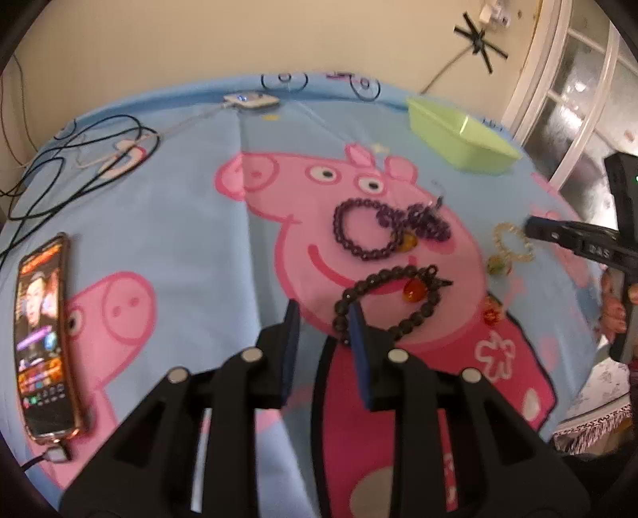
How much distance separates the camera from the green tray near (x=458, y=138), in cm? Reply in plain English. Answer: The range from the camera to the green tray near (x=458, y=138) is 25.0 cm.
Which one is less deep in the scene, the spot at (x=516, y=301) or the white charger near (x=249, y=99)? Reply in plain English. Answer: In this photo, of the spot at (x=516, y=301) and the white charger near (x=249, y=99), the one closer to the camera is the spot at (x=516, y=301).
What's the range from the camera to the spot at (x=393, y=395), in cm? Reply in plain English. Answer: The distance from the camera to the spot at (x=393, y=395) is 6.5 cm.
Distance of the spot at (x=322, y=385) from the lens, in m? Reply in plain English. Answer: From the lens, the spot at (x=322, y=385) is about 0.112 m away.
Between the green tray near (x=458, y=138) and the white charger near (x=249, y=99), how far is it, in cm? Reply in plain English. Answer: The vector from the white charger near (x=249, y=99) to the green tray near (x=458, y=138) has a length of 30.6 cm.
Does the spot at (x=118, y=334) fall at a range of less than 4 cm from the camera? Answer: No.
